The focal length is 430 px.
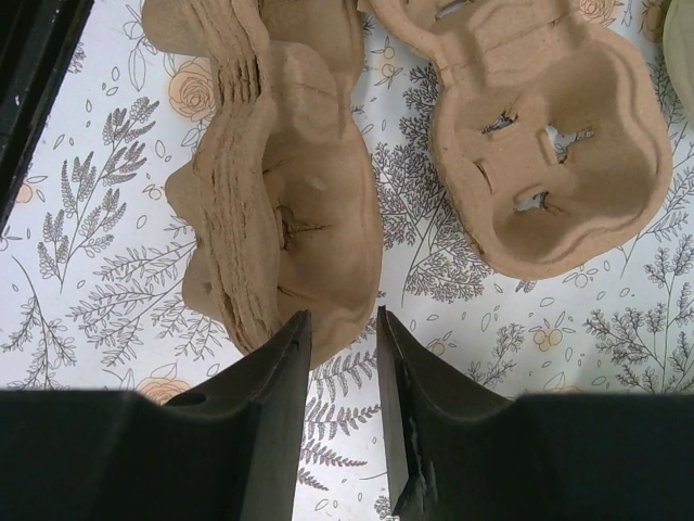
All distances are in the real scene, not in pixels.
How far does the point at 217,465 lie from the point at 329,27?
0.20m

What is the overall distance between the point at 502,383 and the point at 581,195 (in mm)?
117

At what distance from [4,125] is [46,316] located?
0.10 meters

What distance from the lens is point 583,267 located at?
250 millimetres

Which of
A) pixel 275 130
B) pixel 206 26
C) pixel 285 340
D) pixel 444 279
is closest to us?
pixel 285 340

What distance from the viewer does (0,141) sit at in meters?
0.22

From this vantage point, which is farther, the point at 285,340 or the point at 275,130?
the point at 275,130

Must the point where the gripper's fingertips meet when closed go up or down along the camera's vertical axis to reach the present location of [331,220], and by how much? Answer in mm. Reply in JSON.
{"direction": "up", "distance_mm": 39}

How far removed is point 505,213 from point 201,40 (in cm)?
17.0

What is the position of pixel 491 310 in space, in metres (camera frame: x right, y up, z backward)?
(0.084, -0.027, -0.249)

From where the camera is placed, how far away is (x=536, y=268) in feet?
0.65

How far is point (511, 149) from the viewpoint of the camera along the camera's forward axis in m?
0.23

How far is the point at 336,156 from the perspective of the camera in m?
0.18

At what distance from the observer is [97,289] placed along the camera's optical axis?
228mm

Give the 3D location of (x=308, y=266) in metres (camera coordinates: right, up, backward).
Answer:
(-0.017, -0.001, -0.190)

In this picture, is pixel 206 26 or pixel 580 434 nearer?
pixel 580 434

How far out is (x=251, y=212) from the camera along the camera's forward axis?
134 millimetres

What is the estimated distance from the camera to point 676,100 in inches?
9.51

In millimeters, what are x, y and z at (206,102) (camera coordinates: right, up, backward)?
(-73, 85, -220)

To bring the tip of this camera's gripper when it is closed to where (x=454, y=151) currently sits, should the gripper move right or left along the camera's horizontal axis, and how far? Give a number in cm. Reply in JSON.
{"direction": "right", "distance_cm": 4.9}

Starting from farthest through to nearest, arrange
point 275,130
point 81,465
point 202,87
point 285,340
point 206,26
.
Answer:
1. point 202,87
2. point 275,130
3. point 206,26
4. point 285,340
5. point 81,465

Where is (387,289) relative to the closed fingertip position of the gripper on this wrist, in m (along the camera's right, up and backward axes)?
(0.024, 0.006, -0.092)

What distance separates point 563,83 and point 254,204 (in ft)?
0.55

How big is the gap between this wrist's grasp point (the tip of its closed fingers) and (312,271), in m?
0.04

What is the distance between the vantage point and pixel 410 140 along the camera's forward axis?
232 millimetres

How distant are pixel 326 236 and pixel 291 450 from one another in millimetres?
107

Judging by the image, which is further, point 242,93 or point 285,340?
point 242,93
